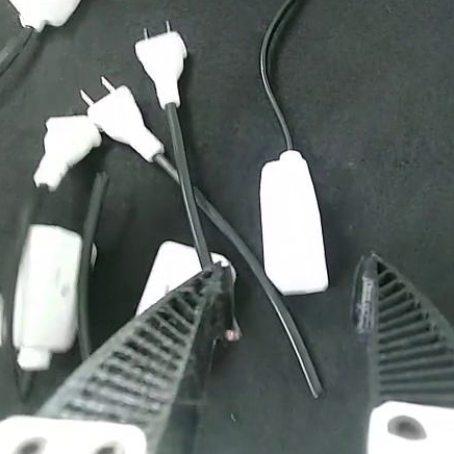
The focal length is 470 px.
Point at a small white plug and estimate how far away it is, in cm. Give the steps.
Pixel: (114, 112)
Opposite edges: (106, 132), (140, 110)
Apparent span = √((140 - 106)² + (132 - 110)²) = 40 px
Real span ≈ 1.9 cm
Distance = focal length × real span / apparent span = 470 × 1.9 / 40 = 22.3 cm
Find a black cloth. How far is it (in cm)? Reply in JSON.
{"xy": [443, 94], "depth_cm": 20.9}
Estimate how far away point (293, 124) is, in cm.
21.9
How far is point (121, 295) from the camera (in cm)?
20.7
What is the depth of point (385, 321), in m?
0.11
